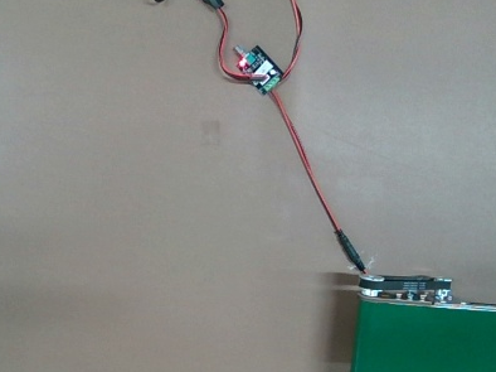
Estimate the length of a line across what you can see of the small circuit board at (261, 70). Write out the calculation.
Real size ≈ 6.4 cm
Endpoints: (239, 46), (275, 86)
Size in pixels = sqrt((275 - 239)^2 + (86 - 46)^2) = 54 px
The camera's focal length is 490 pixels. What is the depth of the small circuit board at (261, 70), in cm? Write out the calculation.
Distance from the camera = focal length * real size / size in pixels = 490 * 6.4 / 54 = 58.1 cm
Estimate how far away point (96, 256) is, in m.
0.605
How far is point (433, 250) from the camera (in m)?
0.620
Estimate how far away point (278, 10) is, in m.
0.581
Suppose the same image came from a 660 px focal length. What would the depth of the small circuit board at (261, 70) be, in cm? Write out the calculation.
Distance from the camera = focal length * real size / size in pixels = 660 * 6.4 / 54 = 78.2 cm
